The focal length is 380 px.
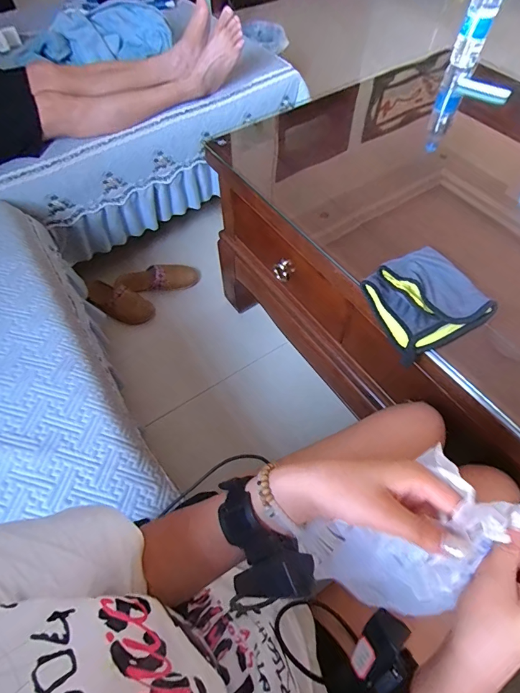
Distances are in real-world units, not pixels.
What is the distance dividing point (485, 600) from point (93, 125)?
1.23m

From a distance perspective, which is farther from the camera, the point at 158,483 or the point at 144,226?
the point at 144,226

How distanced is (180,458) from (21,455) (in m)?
0.65

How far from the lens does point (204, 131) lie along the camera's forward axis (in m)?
1.12

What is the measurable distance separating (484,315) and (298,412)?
2.410 feet

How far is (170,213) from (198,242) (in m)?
0.17

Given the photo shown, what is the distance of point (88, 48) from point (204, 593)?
1.44 meters

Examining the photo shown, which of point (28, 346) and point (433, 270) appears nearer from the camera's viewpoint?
point (433, 270)

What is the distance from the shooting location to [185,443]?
1197 mm

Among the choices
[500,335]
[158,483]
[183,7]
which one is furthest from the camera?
[183,7]

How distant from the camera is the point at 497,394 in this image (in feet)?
1.72

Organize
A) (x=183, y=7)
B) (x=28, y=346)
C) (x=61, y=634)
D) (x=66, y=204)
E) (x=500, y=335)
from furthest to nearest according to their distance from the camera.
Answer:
1. (x=183, y=7)
2. (x=66, y=204)
3. (x=28, y=346)
4. (x=500, y=335)
5. (x=61, y=634)

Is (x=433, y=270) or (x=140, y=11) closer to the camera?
(x=433, y=270)

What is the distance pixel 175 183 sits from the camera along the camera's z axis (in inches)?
47.62

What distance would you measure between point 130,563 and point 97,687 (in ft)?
0.36

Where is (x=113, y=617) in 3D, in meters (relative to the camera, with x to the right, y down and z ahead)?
(-0.094, 0.174, 0.246)

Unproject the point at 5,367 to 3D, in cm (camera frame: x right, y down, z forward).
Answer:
(-43.3, 3.7, 65.5)

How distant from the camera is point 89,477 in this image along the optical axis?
1.915 feet

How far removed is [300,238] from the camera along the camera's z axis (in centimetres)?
67.2

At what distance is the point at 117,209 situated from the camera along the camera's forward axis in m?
1.16

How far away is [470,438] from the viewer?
0.62 meters

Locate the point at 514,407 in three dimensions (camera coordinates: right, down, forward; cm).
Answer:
(33.9, 8.2, 51.3)

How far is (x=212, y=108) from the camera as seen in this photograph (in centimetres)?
110.9
